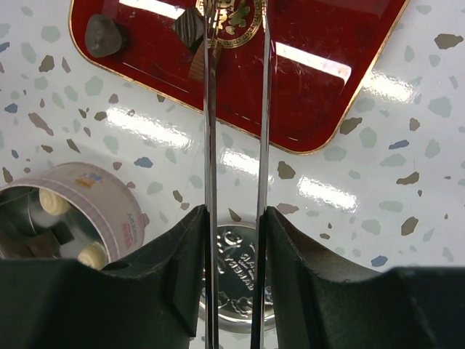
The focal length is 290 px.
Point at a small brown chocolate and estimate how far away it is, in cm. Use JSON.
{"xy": [187, 25], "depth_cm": 22.5}
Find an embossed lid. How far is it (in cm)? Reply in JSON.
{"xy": [236, 239], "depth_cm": 29.8}
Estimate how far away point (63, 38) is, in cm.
25.9
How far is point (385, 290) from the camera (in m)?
0.036
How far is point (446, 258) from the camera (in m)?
0.273
